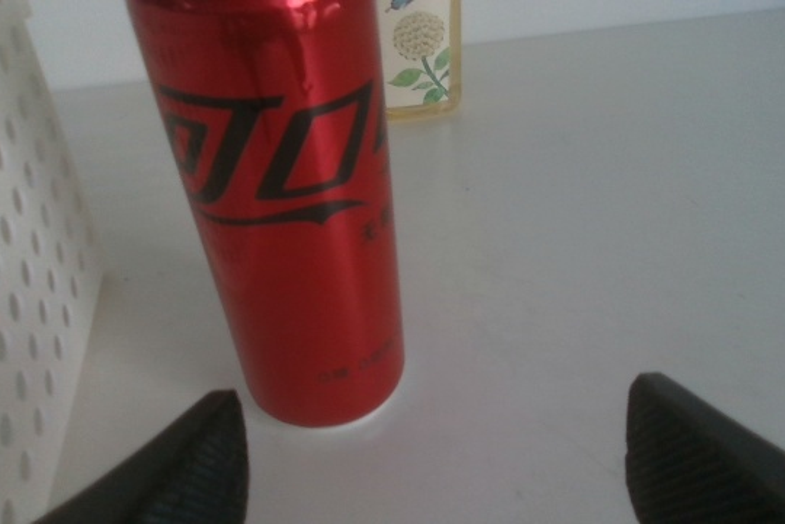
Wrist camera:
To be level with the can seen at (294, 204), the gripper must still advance 0.06m.
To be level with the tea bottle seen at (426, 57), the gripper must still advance 0.29m.
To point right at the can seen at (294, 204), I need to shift 0.03m to the left and 0.03m up.
